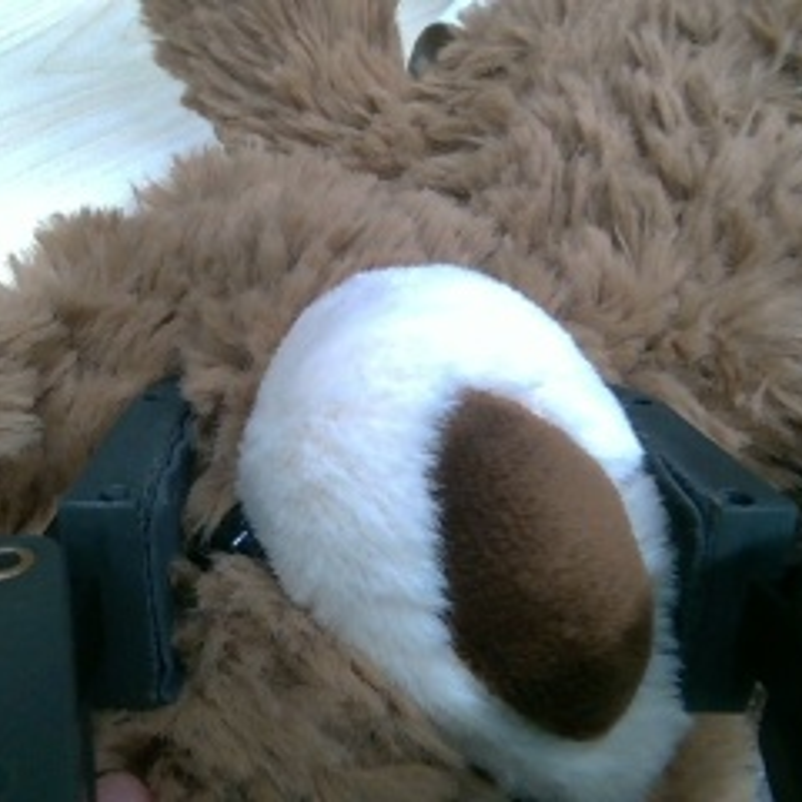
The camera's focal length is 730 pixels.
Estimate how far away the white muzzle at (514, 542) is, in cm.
8.5
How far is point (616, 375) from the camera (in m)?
0.132
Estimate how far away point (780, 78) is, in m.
0.162
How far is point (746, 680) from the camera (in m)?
0.077
